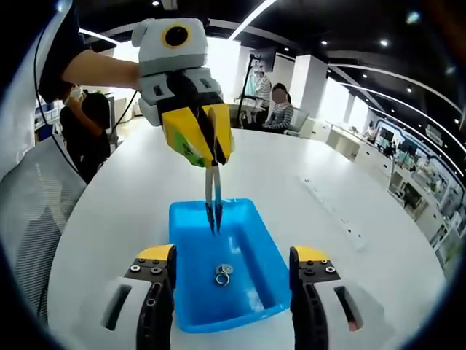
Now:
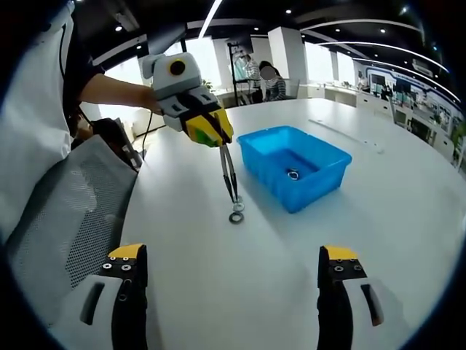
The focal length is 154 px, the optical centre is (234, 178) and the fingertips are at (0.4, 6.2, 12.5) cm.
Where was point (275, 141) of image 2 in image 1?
[228, 214]
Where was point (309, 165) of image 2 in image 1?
[252, 269]
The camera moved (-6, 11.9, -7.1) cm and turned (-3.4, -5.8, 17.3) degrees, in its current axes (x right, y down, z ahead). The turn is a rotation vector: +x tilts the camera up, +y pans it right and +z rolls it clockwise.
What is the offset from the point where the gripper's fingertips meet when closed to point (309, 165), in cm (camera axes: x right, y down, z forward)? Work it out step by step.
Same point in image 1: (252, 269)
Lens distortion: too large to triangulate
Depth: about 25.7 cm
Right of the camera: about 13.6 cm
Down from the camera: about -2.4 cm
From the fingertips = (right, down, depth) - fingertips = (13.6, -2.4, 25.7) - (0.4, 6.2, 12.5) = (13.2, -8.6, 13.2) cm
Between the fingers? no
